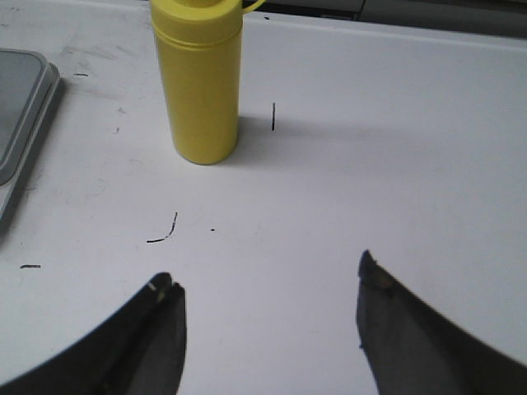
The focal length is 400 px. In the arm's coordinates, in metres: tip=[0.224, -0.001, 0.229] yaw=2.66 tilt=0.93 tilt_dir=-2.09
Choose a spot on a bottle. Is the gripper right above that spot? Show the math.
Bottle: at (198, 32)
Where the gripper would land: (254, 390)
Gap right in the picture ≈ -0.039 m
Gap up in the picture ≈ 0.189 m
Picture right, in the arm's axes = (cos(yaw), sin(yaw)) = (cos(2.66), sin(2.66)) = (-0.886, 0.463)
Picture up, in the arm's axes = (-sin(yaw), cos(yaw)) = (-0.463, -0.886)
Move = gap right × picture right + gap up × picture up = -0.039 × (-0.886, 0.463) + 0.189 × (-0.463, -0.886) = (-0.053, -0.186) m
New position = tip + move = (0.224, -0.001) + (-0.053, -0.186) = (0.171, -0.187) m
Length of the move = √((-0.053)² + (-0.186)²) = 0.193 m
Lined up (within 0.02 m)? 0.193 ≥ 0.02, so no
